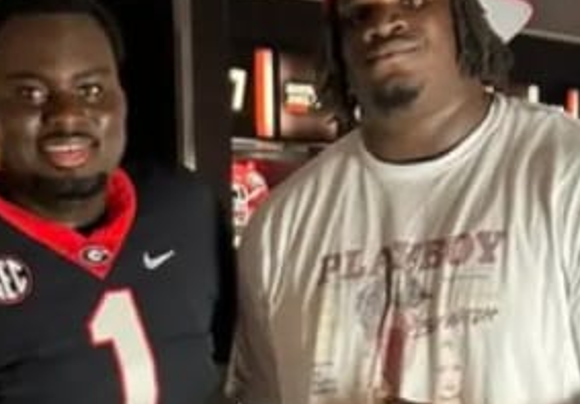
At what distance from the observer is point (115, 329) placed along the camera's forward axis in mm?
1277

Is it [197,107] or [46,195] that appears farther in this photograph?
[197,107]

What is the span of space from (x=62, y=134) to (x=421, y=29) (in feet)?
1.53

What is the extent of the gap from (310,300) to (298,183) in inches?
7.2

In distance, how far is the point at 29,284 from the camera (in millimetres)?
1241

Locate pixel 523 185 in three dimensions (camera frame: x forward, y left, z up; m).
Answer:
(1.29, -0.27, 0.02)

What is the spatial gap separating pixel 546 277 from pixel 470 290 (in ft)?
0.28

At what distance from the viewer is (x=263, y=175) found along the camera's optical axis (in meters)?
4.45

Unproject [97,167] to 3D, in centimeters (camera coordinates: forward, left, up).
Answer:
(134, 24, 4)

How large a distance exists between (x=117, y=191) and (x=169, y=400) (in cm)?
28

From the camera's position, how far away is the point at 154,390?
51.1 inches

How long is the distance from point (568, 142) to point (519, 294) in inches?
7.6

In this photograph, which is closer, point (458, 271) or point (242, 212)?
point (458, 271)

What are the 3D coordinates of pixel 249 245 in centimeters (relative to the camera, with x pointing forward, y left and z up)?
(148, 6, -6)

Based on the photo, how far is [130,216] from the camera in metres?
1.37

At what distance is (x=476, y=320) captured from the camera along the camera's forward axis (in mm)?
1254

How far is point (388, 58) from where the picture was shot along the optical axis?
1385mm

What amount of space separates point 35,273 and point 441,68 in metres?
0.56

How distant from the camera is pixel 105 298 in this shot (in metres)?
1.28

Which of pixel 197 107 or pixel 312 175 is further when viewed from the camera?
pixel 197 107

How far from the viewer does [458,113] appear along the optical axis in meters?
1.39
